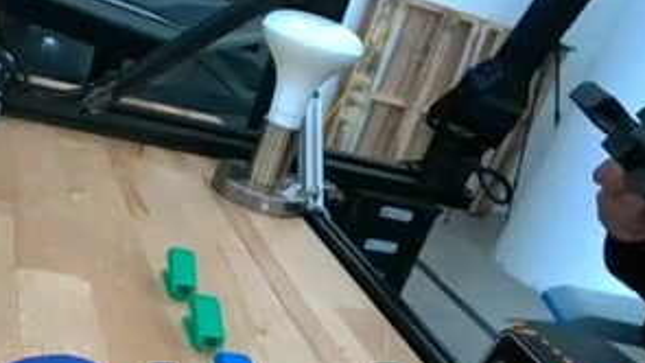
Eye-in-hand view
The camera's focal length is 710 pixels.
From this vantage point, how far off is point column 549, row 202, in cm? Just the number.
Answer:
316.1
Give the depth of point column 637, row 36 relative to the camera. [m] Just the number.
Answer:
2.920
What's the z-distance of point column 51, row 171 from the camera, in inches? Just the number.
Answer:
23.9
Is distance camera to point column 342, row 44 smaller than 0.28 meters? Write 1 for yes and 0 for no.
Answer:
0
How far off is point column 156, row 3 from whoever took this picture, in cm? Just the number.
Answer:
130.1
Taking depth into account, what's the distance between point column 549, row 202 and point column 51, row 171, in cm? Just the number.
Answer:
281.2
